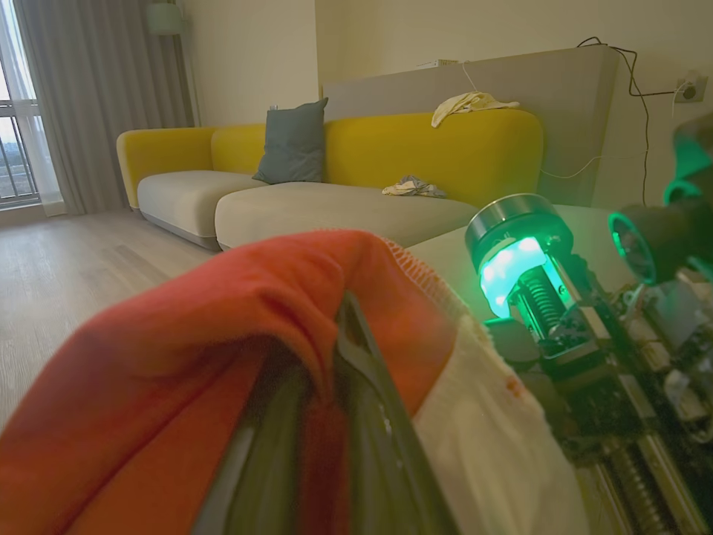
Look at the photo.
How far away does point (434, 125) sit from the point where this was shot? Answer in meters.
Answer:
Close to 1.51 m.
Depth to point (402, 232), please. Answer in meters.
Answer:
1.07 m.
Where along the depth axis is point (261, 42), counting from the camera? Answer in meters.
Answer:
About 2.58 m from the camera.
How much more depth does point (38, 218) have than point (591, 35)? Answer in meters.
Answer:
Estimated 1.32 m.
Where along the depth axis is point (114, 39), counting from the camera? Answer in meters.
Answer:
The camera is 2.89 m from point (114, 39).
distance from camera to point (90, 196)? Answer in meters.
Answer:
Somewhere near 3.00 m.
